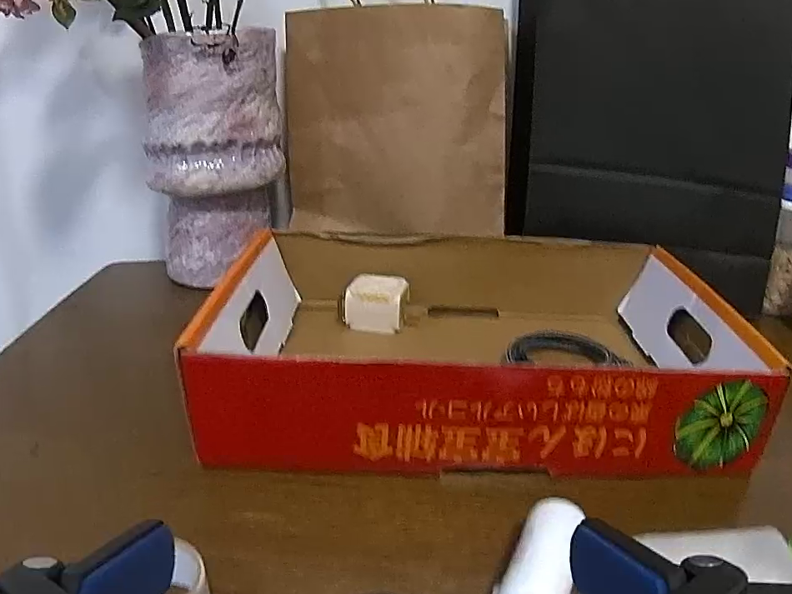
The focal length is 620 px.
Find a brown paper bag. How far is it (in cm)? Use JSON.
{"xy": [394, 116], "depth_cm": 52.6}
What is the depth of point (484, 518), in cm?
29.5
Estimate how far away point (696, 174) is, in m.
0.478
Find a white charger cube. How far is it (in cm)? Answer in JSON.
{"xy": [375, 305], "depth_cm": 46.9}
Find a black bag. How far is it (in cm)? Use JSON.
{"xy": [653, 99], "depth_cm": 45.6}
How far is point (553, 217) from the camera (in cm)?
50.9
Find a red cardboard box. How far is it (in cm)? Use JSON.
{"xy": [478, 416], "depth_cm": 30.2}
